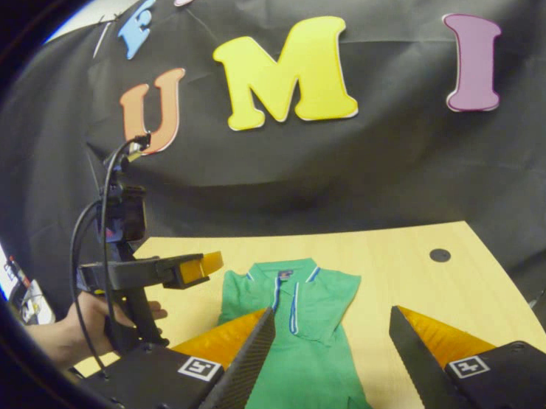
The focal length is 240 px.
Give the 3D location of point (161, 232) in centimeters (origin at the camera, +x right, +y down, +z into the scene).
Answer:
(-48.5, 12.9, 93.0)

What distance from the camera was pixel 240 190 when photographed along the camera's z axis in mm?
701

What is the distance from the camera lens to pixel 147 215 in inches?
35.53

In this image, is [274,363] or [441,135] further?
[441,135]

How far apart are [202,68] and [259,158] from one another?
358 millimetres

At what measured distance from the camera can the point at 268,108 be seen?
54.8 cm

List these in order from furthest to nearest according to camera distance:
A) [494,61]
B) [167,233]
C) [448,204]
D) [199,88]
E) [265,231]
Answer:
[167,233] > [265,231] > [199,88] > [448,204] > [494,61]

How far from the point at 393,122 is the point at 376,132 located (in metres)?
0.05

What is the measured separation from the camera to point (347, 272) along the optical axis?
47.9 cm

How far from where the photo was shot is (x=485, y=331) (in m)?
0.22

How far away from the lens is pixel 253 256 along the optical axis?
61.2cm

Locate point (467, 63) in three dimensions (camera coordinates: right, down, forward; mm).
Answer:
(395, -373, 292)

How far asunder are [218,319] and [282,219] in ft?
1.29

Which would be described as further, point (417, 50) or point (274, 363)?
point (417, 50)

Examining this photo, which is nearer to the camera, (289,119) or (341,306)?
(341,306)

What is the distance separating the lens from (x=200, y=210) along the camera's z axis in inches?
31.28

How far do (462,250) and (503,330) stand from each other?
0.27 metres

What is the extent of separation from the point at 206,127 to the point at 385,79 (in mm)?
488

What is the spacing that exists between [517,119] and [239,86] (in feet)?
2.37

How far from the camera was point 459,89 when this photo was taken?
1.120 ft

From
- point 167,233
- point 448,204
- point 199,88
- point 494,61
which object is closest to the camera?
point 494,61

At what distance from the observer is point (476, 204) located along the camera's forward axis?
470 mm

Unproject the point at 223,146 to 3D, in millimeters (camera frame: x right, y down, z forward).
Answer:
(-145, -183, 643)
